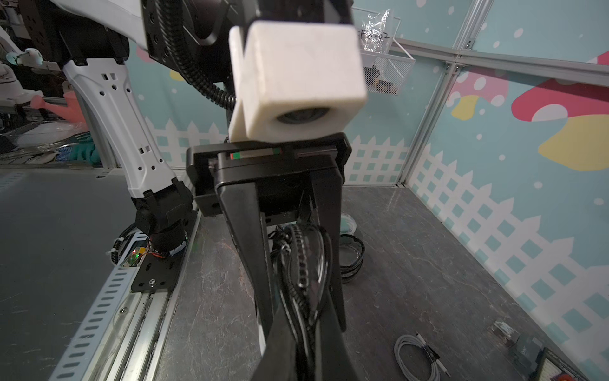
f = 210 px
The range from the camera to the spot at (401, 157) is 0.837 m.
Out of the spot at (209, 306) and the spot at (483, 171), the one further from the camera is the spot at (483, 171).
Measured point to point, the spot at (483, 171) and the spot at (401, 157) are 0.277 m apart.
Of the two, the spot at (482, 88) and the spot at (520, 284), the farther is the spot at (482, 88).
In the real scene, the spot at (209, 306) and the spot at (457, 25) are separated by 0.918 m, point to point.
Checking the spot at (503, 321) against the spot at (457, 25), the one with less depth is the spot at (503, 321).
